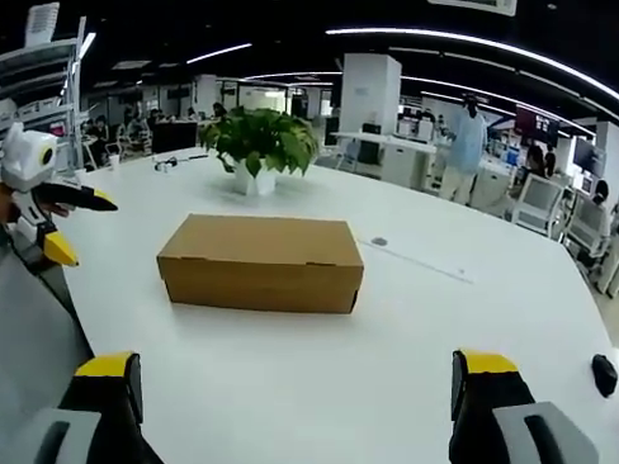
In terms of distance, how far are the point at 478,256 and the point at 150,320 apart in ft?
2.417

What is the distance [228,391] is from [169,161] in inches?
50.83

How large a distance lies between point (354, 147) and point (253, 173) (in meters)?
4.261

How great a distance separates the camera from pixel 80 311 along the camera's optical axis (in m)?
0.317

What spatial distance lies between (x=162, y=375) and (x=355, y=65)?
20.170 feet

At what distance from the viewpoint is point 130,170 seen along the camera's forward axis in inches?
47.58

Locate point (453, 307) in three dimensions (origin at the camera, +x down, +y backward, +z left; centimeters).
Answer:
(13.4, -42.2, -26.2)

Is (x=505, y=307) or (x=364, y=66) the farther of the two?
(x=364, y=66)

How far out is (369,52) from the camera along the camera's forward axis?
467.1 cm

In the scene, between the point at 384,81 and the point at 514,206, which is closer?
the point at 514,206

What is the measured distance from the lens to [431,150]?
299.3cm

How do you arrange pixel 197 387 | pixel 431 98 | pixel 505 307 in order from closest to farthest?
pixel 197 387, pixel 505 307, pixel 431 98

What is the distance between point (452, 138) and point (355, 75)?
3681mm

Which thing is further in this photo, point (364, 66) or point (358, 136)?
point (364, 66)

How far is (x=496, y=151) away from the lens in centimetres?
455.6

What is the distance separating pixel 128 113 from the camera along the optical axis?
4.978 m

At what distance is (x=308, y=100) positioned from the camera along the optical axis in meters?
5.663

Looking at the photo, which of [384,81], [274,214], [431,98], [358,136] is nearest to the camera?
[274,214]

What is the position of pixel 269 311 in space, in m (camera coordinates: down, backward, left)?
(0.121, -0.395, 0.061)

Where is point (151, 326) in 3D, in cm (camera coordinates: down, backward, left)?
(14.0, -33.0, 23.3)

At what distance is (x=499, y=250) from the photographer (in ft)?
2.101

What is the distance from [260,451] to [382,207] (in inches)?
30.86

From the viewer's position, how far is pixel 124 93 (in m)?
4.766
